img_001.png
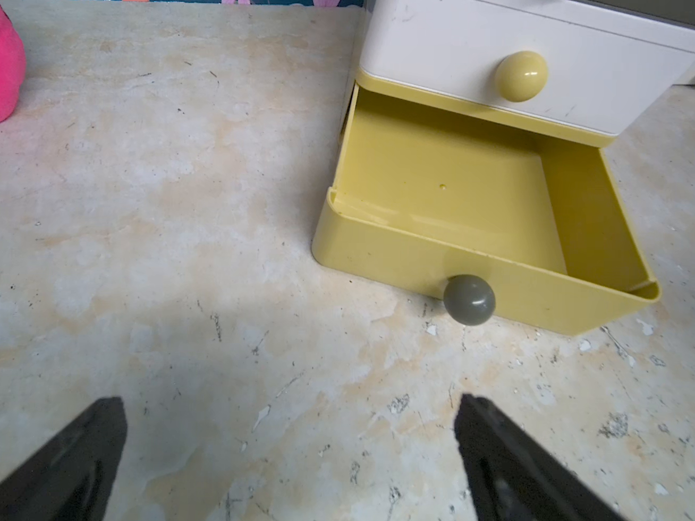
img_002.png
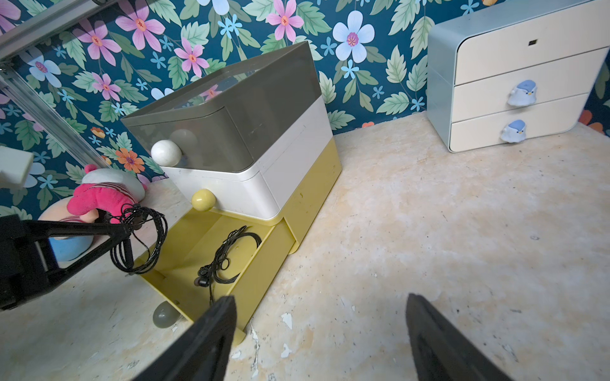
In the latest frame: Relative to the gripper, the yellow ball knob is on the left.
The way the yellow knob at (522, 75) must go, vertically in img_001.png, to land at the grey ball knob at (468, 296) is down.
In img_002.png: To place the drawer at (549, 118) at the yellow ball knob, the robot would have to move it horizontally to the left in the image.
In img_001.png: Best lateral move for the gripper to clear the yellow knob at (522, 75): left.
